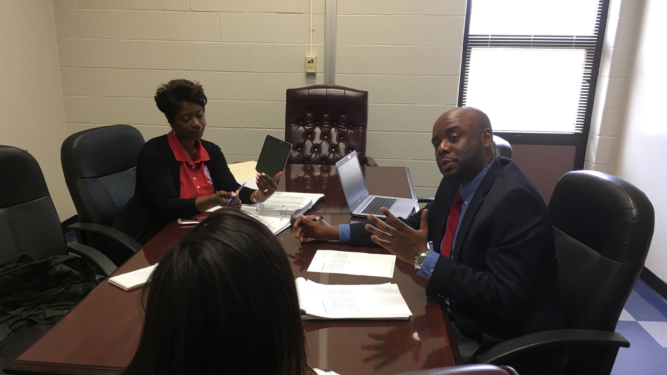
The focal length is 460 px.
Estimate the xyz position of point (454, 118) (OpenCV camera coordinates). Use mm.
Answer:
(380, -216, 1434)

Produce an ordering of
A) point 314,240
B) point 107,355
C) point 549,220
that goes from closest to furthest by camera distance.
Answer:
point 107,355 → point 549,220 → point 314,240

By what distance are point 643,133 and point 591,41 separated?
2.89 feet

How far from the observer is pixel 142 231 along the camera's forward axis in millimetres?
1979

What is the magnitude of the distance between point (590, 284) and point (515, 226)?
28 cm

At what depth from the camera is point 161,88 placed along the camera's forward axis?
6.72 ft

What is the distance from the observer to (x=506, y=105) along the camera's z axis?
144 inches

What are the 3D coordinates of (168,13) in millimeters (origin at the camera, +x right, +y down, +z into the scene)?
(-1228, -1296, 3395)

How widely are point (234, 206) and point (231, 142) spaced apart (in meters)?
1.95

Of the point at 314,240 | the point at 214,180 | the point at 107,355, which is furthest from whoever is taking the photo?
the point at 214,180

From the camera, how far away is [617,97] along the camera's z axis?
11.0 feet

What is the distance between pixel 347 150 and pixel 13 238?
2046mm

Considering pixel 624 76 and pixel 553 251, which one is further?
pixel 624 76

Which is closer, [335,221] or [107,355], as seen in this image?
[107,355]

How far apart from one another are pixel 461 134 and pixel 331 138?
1.85 meters

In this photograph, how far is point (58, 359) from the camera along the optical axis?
0.93m

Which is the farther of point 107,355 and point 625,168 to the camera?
point 625,168

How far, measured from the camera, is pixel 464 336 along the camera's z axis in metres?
1.33

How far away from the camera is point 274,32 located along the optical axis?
342 centimetres

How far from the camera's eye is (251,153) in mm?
3691

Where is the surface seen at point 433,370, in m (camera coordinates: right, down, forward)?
(0.10, 0.17, 0.44)

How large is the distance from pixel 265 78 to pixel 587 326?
9.38ft

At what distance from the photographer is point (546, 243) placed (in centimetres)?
123
